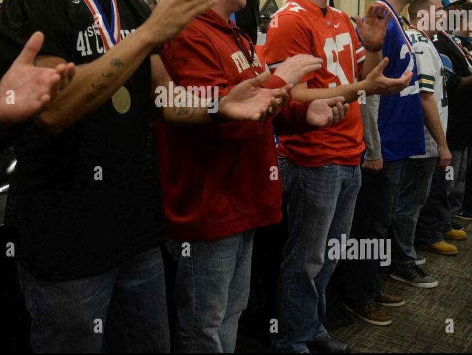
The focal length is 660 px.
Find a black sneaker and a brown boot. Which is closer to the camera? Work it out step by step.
Black sneaker: at (414, 276), depth ≈ 352.5 cm
Brown boot: at (369, 314), depth ≈ 307.6 cm
Comparison: 307.6 < 352.5
Closer: brown boot
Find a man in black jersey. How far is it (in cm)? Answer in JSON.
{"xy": [96, 126], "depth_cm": 165.4}
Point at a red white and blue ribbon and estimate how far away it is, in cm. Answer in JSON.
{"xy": [92, 1], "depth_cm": 171.6}
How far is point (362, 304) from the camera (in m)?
3.097
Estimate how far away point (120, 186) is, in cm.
168.0
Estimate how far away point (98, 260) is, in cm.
163.5
